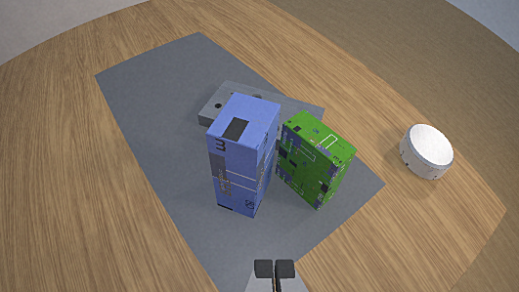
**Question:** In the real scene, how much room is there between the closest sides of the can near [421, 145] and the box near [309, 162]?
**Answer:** around 5 inches

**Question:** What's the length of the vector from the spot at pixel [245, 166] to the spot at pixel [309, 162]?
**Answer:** around 3 inches

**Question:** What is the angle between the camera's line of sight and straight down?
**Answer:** around 40 deg

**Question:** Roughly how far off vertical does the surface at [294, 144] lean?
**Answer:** around 0 deg

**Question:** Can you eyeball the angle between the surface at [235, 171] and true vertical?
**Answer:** around 0 deg

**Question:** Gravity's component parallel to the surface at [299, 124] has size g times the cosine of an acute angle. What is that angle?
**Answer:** around 90 deg

